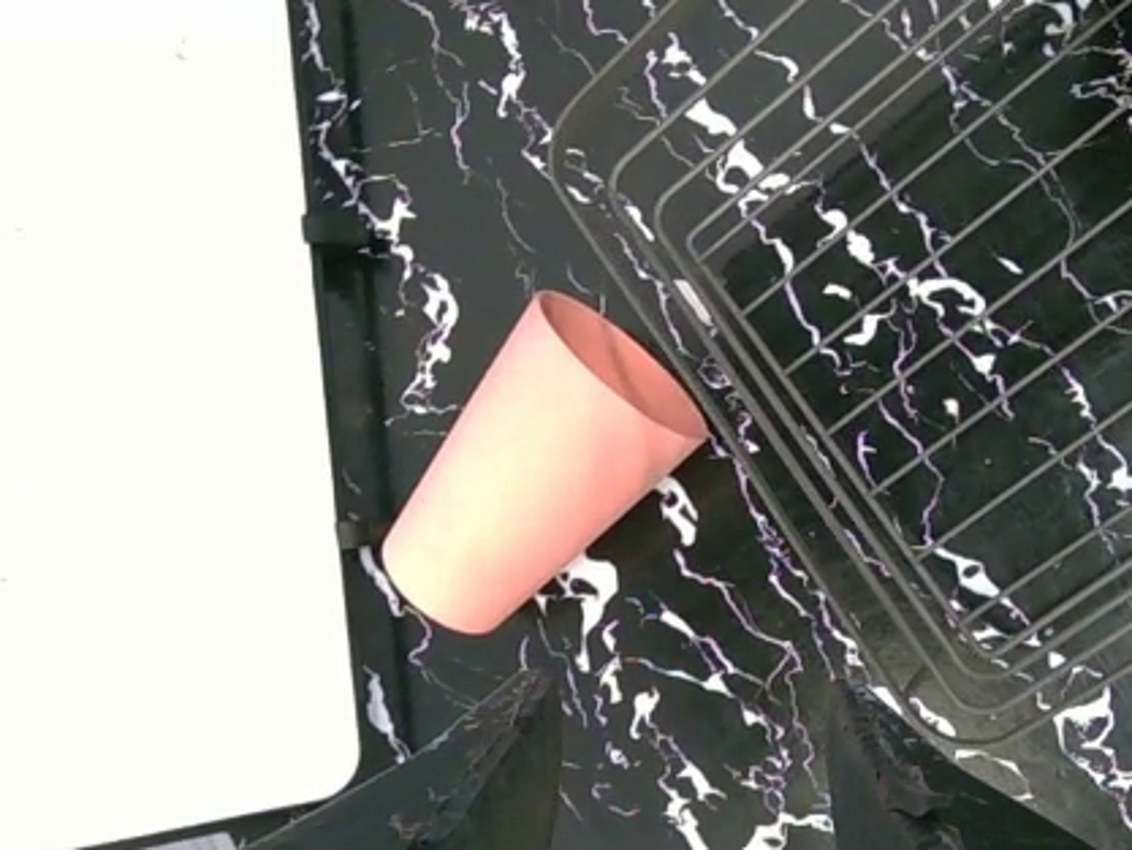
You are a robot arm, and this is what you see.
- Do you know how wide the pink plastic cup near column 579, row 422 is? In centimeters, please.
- Maybe 7.1 centimeters.
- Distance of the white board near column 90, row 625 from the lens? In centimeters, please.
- Its depth is about 42.1 centimeters.
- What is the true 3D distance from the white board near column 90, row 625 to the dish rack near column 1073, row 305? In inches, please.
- roughly 16.1 inches
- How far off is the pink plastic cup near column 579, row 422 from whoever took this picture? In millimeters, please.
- Approximately 389 millimeters.
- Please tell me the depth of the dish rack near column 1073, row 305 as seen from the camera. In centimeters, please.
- It's 41.0 centimeters away.
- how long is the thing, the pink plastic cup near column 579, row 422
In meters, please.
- 0.143 meters end to end.
